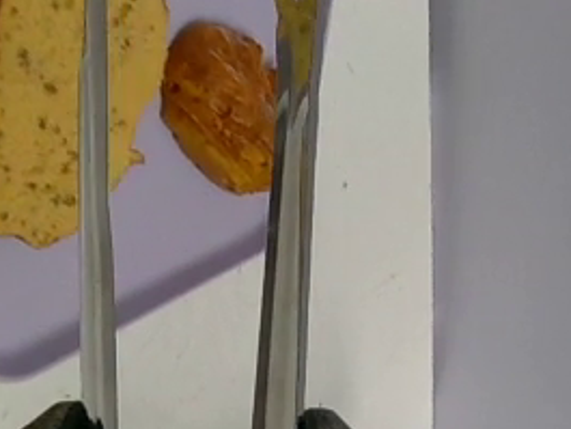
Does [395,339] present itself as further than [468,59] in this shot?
Yes

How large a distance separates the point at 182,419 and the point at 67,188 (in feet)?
0.75

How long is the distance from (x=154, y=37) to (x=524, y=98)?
0.31 metres

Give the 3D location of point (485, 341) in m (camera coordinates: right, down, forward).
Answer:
(0.182, 0.117, 0.777)

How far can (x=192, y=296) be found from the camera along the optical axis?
45.7 cm

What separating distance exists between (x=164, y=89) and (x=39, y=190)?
89 mm

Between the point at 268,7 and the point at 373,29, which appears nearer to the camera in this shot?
the point at 268,7

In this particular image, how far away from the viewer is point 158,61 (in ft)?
1.08

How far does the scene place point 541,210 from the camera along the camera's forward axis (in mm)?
622

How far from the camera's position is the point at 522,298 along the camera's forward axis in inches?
27.72

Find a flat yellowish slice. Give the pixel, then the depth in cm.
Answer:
[35,85], 28.4 cm

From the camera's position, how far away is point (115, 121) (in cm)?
32.0

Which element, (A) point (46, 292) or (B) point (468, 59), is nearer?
(A) point (46, 292)

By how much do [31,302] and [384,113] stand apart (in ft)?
0.93

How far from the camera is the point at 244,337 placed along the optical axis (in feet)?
1.71

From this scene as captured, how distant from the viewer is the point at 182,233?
0.42 metres

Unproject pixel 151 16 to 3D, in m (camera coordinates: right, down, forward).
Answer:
(-0.049, -0.071, 0.317)

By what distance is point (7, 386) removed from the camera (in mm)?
363
